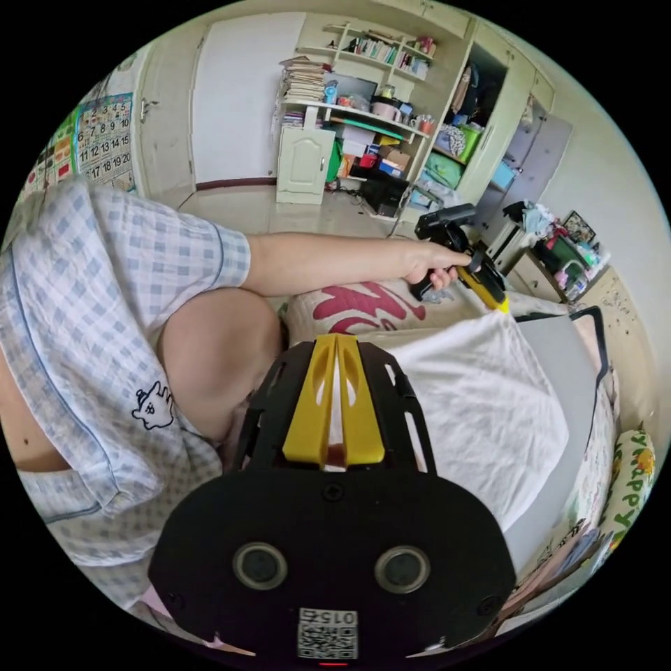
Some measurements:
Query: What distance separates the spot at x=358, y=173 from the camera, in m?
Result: 1.655 metres.
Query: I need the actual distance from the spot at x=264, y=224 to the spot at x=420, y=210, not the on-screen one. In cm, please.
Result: 162.0 centimetres.
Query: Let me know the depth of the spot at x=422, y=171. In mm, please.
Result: 1409 millimetres.
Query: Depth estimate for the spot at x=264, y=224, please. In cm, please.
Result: 133.2 centimetres.
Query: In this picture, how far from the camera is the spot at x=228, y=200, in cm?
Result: 151.3 centimetres.
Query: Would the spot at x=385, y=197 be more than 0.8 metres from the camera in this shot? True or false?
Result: True.
